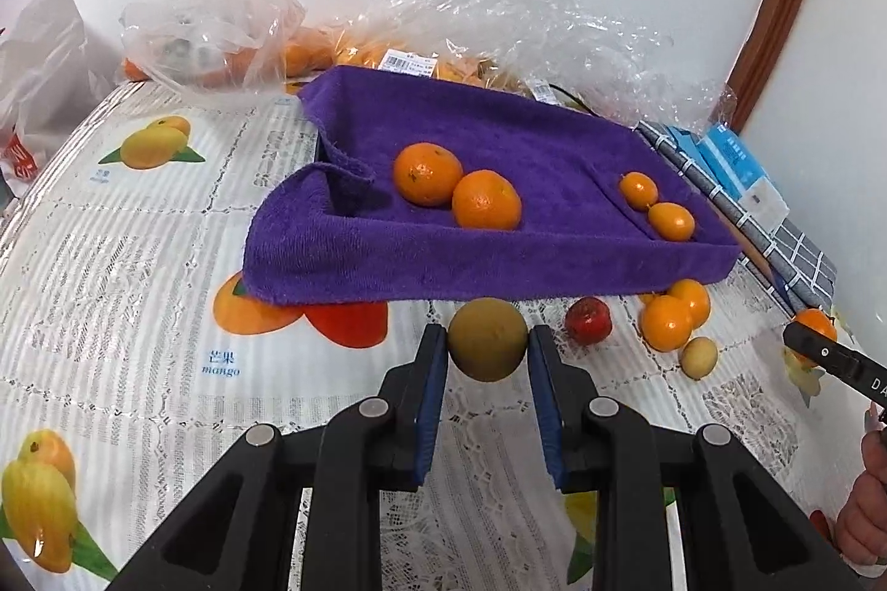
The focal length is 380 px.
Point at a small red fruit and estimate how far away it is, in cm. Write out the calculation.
Location: (588, 320)
Opposite edges: (564, 329), (610, 314)
Apparent size = sqrt((610 - 564)^2 + (329 - 314)^2) = 48 px
Real size ≈ 2.4 cm
Distance from the camera = focal length * real size / apparent size = 380 * 2.4 / 48 = 19.0 cm
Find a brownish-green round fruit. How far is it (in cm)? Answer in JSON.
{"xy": [487, 339], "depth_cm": 11.3}
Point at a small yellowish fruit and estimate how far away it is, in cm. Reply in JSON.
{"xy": [699, 356], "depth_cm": 18.6}
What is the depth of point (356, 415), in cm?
7.2
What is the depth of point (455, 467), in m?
0.122
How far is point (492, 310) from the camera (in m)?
0.118
